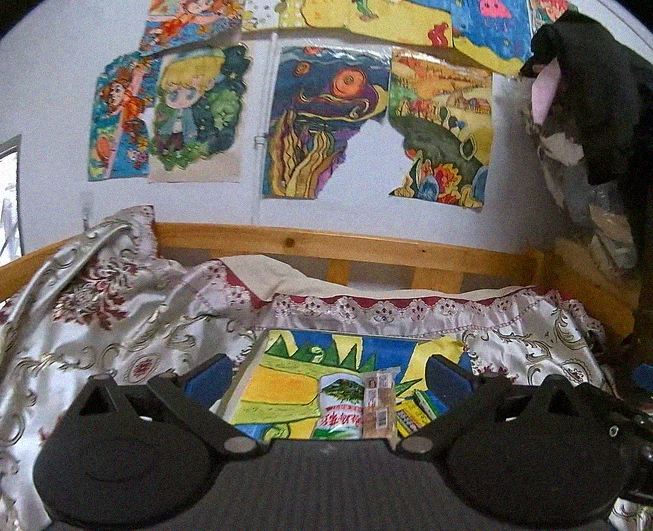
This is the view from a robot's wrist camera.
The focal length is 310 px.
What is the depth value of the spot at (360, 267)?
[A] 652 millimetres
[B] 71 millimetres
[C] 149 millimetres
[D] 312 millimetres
A
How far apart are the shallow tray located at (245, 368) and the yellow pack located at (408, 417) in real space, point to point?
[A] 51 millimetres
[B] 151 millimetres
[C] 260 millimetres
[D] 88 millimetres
C
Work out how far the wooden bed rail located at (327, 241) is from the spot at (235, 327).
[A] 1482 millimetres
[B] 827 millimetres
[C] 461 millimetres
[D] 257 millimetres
D
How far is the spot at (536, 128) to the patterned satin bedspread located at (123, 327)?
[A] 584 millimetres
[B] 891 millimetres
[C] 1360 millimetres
B
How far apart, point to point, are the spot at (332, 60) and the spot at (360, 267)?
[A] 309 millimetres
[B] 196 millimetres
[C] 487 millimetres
C
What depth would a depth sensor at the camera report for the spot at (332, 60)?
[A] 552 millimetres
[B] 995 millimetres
A
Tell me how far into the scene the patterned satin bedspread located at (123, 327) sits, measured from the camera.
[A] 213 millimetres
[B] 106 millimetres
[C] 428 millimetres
C
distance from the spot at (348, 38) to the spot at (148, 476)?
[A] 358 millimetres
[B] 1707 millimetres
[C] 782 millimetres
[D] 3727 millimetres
C
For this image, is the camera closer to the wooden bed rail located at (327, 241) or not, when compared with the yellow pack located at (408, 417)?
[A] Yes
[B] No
B
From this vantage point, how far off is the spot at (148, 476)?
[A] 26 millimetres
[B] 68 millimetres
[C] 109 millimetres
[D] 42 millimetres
D
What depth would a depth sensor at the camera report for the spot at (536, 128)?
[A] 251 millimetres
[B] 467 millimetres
B
